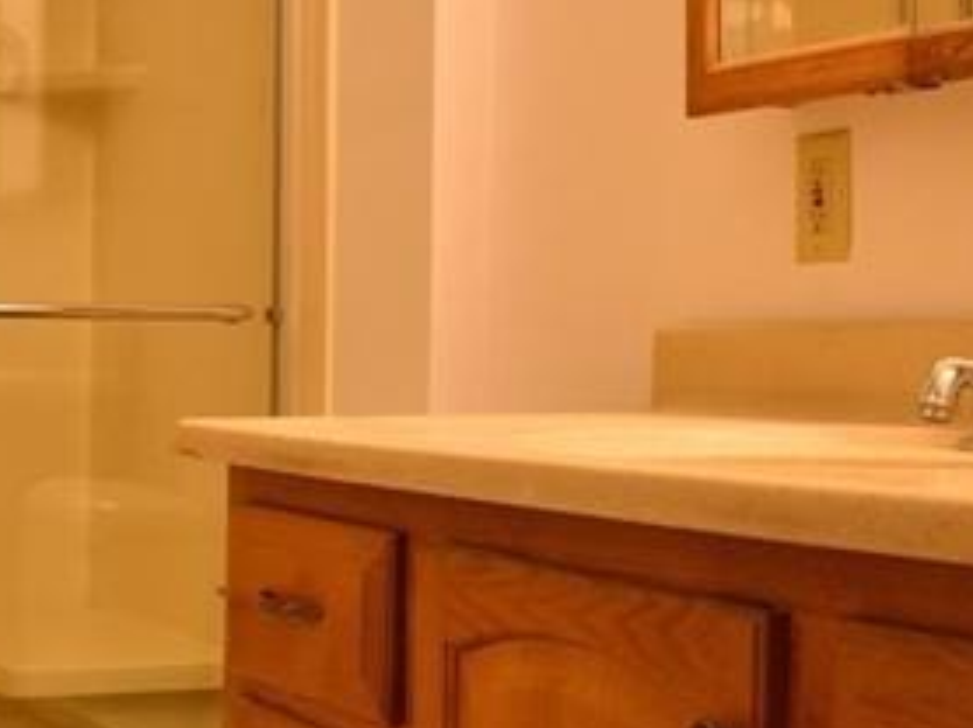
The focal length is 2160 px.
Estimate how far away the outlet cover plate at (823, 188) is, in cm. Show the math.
Endpoints: (823, 128), (823, 264)
Physical span ~ 12.5 cm
Apparent span = 264 - 128 = 136 px
Distance = focal length * physical span / apparent span = 2160 * 12.5 / 136 = 198.5 cm
